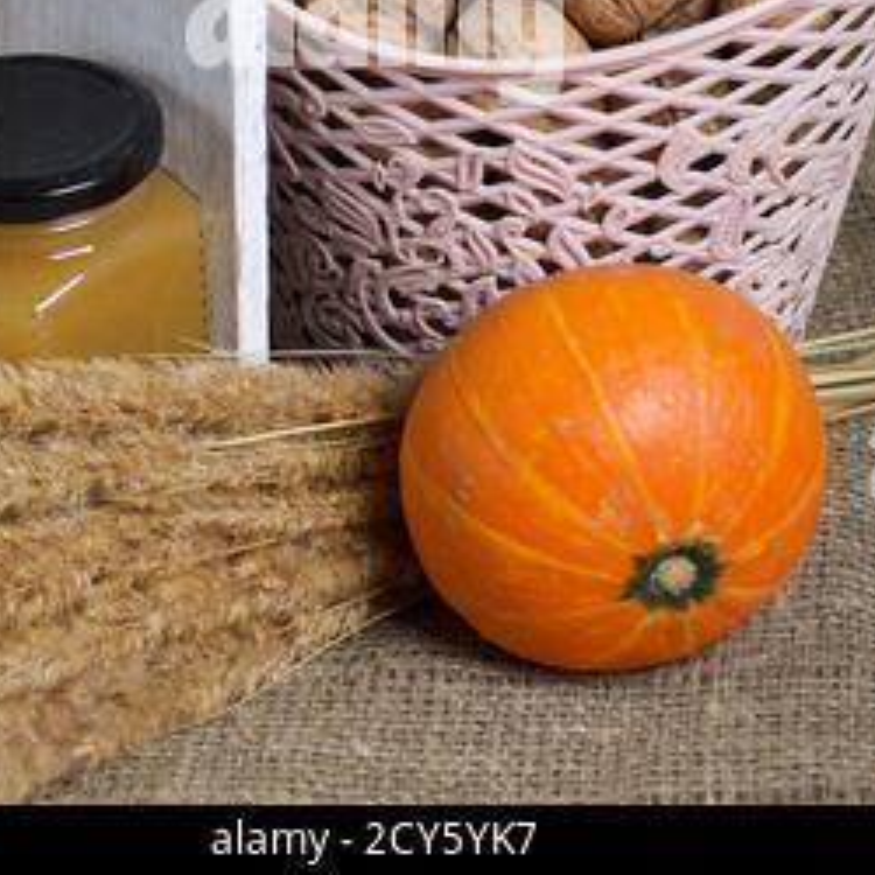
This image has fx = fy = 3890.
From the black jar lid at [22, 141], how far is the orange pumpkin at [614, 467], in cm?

15.8 centimeters

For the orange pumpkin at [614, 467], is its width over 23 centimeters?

nope

